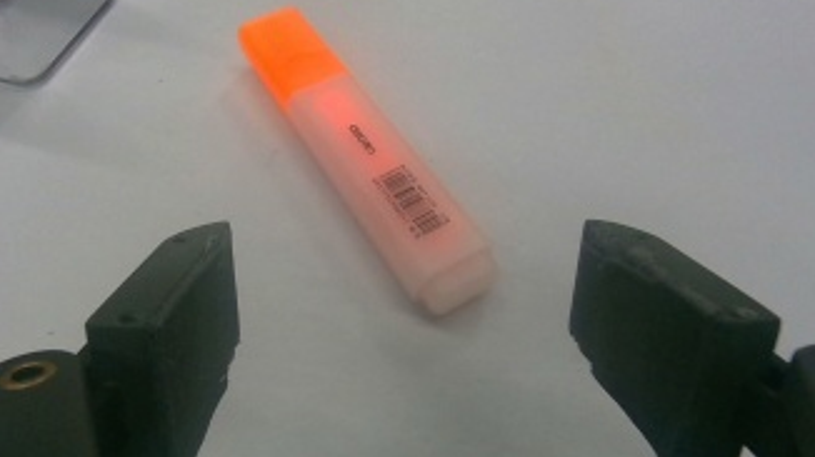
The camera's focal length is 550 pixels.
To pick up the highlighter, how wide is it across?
2.4 centimetres
